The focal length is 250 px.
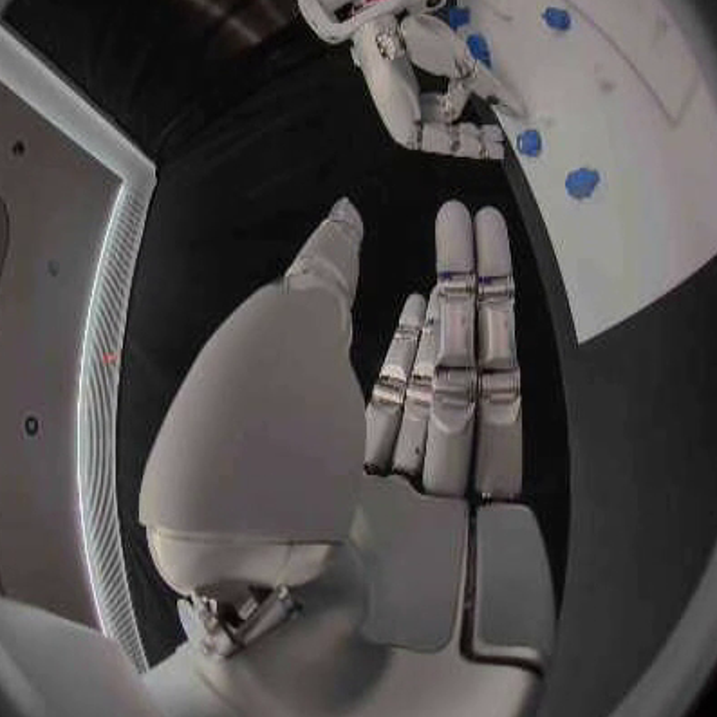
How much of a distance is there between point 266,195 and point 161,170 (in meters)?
1.094

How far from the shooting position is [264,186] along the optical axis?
2.629ft

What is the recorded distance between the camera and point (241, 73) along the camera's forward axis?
2.727 feet

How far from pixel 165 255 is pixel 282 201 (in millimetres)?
701

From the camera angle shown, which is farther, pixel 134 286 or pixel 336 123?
pixel 134 286

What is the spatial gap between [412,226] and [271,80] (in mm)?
1090

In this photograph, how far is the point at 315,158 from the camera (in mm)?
757

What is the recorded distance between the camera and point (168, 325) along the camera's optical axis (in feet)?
2.782

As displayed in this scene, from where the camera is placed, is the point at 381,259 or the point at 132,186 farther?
the point at 132,186

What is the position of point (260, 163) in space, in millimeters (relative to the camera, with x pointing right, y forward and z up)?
(-398, 825, 645)

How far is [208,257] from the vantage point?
2.734ft

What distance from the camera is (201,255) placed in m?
0.845

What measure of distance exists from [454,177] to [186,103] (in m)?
1.449

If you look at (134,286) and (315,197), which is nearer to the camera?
(315,197)

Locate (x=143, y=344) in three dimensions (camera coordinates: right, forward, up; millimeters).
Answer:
(-1022, 881, 33)

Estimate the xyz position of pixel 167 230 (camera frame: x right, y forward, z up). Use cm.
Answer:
(-99.1, 94.4, 51.9)

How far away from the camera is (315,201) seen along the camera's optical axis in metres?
0.736

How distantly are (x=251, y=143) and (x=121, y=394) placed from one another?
1.216m

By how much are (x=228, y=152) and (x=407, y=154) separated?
862 mm

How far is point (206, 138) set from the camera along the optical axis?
970 mm

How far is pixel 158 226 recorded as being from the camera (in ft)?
3.206
